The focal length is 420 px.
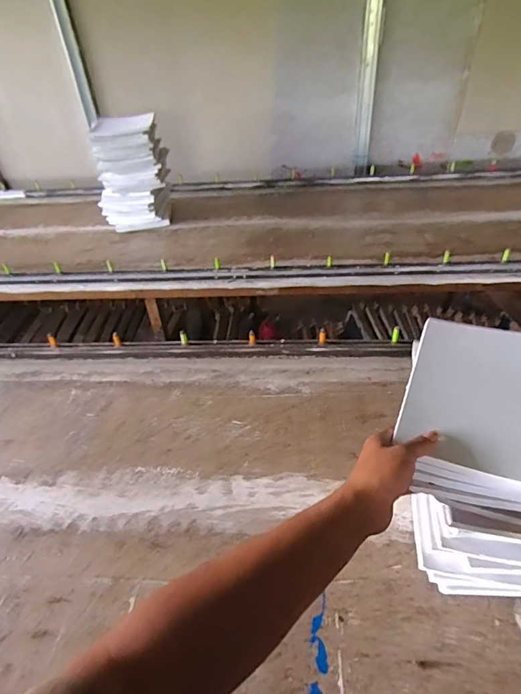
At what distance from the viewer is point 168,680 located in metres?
0.288

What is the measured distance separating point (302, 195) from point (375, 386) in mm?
1053

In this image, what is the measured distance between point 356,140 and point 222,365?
1470 millimetres

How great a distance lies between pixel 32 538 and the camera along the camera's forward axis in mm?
780

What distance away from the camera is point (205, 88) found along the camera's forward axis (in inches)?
70.98

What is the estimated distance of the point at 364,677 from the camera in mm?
601

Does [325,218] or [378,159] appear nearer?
[325,218]

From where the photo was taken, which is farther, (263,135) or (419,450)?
(263,135)

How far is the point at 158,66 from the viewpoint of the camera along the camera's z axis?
5.816ft

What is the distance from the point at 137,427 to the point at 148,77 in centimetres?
158.4

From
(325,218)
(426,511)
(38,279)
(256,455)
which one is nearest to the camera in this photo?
(426,511)

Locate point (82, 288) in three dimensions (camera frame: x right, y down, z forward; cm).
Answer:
(-58.6, -19.2, 139.2)

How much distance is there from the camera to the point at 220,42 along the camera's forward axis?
5.672ft

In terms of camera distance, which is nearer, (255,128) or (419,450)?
(419,450)

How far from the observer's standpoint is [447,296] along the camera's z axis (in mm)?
2050

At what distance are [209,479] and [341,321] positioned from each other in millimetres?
1190

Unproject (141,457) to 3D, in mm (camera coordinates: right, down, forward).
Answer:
(-252, 234, 901)

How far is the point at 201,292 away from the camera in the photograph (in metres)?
1.415

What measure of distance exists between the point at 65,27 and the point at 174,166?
25.79 inches

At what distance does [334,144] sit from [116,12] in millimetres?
1041

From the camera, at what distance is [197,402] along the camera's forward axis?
3.301 feet

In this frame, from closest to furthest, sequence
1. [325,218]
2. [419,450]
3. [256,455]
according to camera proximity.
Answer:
1. [419,450]
2. [256,455]
3. [325,218]

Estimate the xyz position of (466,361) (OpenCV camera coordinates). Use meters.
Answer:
(0.295, 0.021, 0.605)
